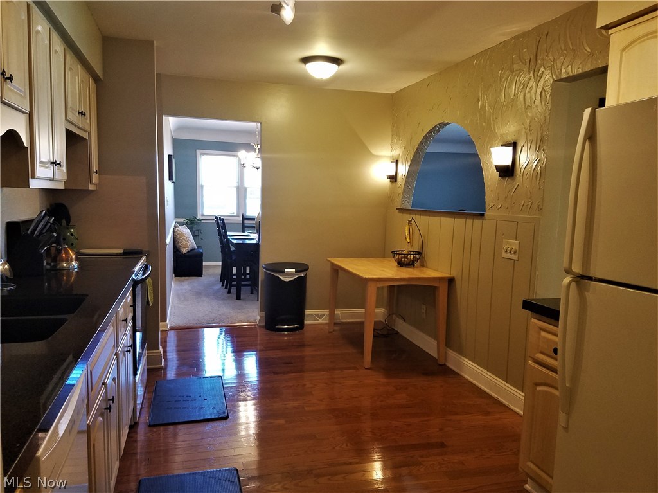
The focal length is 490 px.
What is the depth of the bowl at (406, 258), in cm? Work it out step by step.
Edge pixels: (391, 253), (422, 255)
True span ≈ 28.3 cm
Span in the image = √((422 - 391)² + (255 - 253)²) = 31 px
Distance from the camera = focal length · true span / span in the image = 490 · 28.3 / 31 = 447.3 cm
